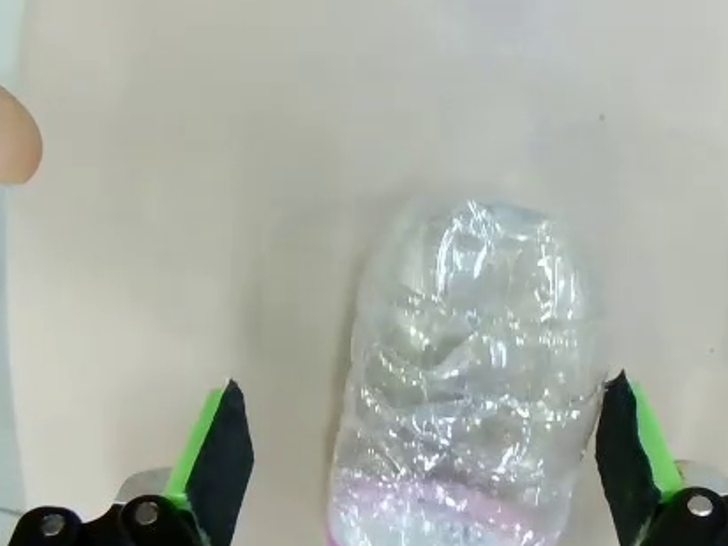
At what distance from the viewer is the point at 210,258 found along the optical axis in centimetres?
16.5

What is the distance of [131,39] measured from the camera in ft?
0.500

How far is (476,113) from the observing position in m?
0.154

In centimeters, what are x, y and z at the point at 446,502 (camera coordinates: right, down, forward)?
(1.8, 5.3, 13.9)

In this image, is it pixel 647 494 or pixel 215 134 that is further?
pixel 215 134

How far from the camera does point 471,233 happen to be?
0.476ft

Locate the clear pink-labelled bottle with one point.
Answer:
[469,384]

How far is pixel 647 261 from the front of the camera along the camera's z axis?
16.0 centimetres

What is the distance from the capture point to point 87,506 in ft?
0.620

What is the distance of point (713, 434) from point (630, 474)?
8.0cm

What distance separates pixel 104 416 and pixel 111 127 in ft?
0.279

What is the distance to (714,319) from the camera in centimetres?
16.3

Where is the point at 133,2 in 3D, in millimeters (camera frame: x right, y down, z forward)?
(-61, -70, 150)

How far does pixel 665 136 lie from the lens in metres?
0.152

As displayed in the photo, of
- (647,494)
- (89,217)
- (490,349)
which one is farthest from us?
(89,217)

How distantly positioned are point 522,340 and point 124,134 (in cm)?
11.3

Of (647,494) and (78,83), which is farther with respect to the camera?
(78,83)

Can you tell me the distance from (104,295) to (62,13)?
0.260 feet
